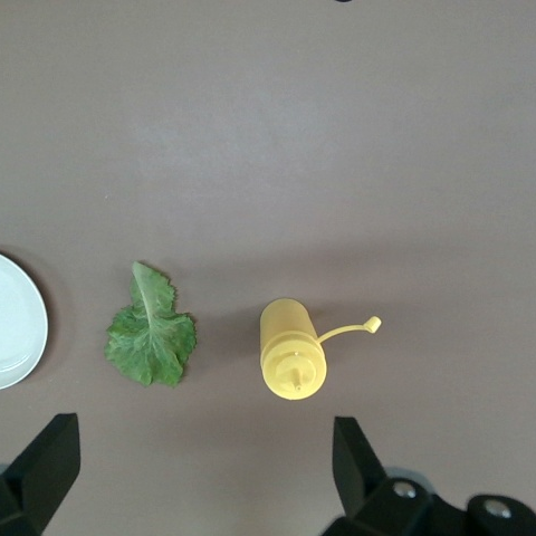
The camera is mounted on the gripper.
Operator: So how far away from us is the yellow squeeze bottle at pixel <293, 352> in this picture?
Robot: about 408 mm
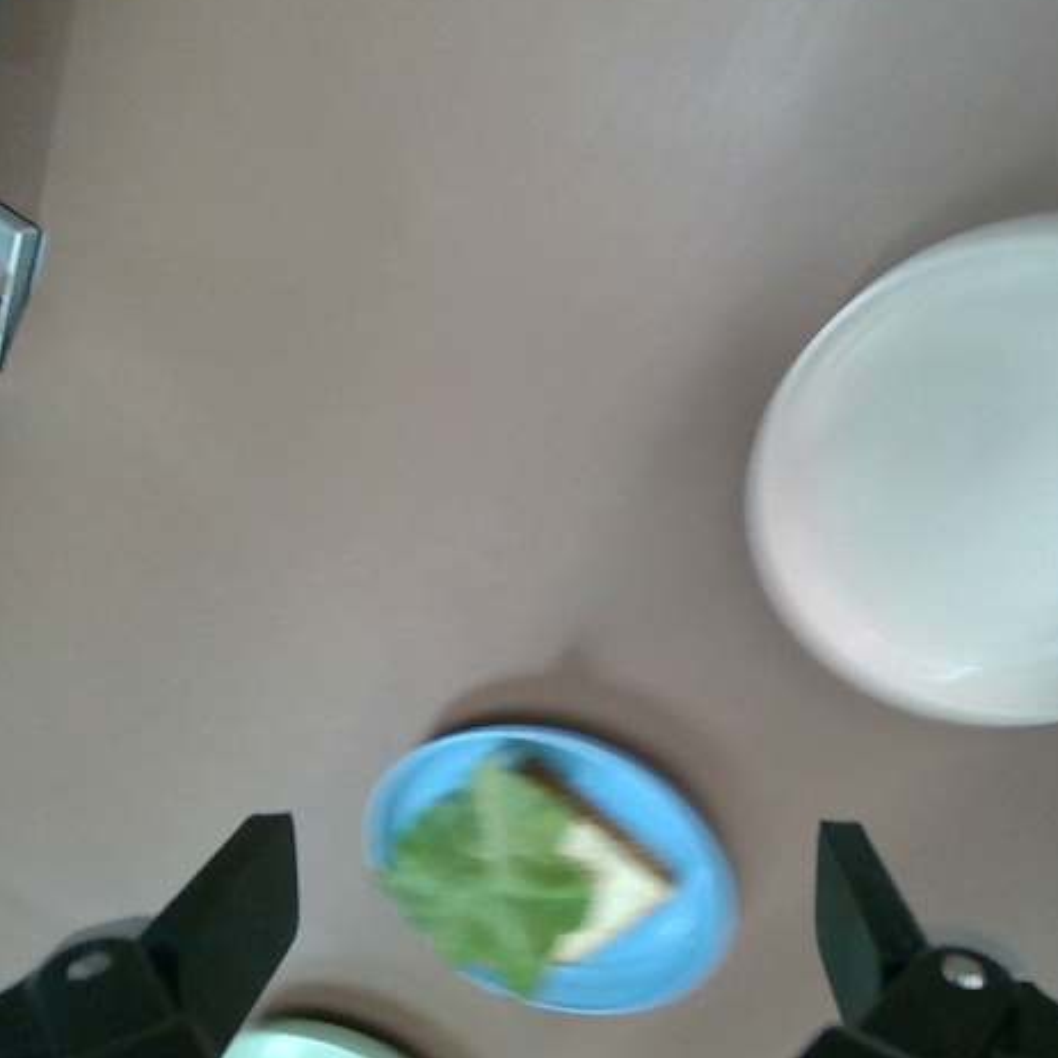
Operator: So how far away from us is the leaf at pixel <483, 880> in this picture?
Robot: about 462 mm
